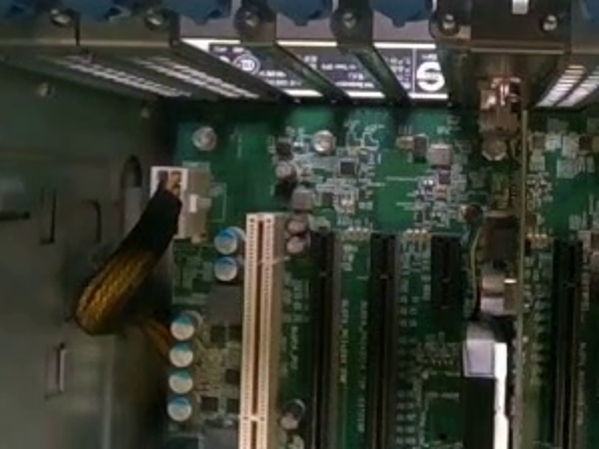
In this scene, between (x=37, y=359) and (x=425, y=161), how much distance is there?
0.435 feet

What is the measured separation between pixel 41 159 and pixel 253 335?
9.0 cm

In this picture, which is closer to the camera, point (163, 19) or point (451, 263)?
point (163, 19)

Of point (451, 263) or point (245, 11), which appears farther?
point (451, 263)

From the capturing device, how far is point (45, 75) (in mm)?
216

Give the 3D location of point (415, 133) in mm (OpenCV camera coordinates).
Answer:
(40, -31, 268)

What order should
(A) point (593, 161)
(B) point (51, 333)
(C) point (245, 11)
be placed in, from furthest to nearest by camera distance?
(A) point (593, 161), (B) point (51, 333), (C) point (245, 11)

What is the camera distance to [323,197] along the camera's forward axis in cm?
27.4

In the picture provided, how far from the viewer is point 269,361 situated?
0.270m

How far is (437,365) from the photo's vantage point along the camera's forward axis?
0.270m

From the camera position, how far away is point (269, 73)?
0.214 metres

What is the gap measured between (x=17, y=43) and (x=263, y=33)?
0.053 metres

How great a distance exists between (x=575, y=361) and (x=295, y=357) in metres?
0.095

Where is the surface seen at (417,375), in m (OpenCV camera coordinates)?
(0.041, 0.052, 0.271)

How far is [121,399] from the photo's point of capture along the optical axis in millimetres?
271

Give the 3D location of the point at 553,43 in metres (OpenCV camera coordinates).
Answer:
(0.051, -0.036, 0.151)

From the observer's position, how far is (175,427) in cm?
28.8

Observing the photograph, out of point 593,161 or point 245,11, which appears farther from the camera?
point 593,161

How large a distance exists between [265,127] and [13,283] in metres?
0.102

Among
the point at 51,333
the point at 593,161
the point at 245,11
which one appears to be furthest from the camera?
the point at 593,161

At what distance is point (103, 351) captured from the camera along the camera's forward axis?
0.848 feet

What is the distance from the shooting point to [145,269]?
0.220 meters

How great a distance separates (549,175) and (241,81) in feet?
0.352
